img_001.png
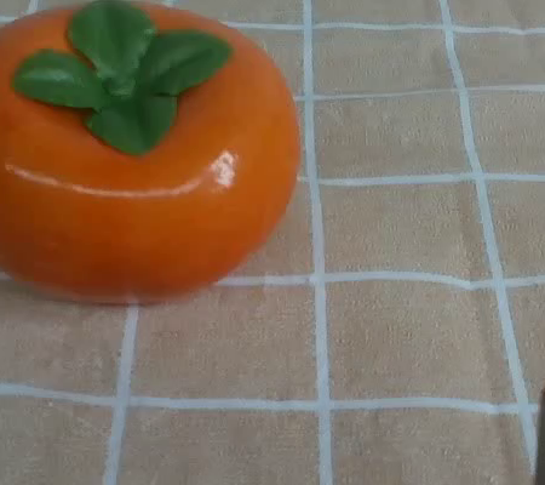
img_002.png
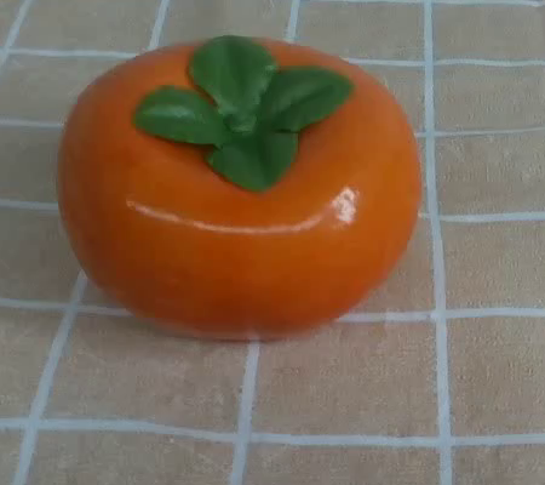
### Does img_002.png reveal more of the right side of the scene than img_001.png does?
No

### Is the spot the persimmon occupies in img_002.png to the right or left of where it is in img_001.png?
Right

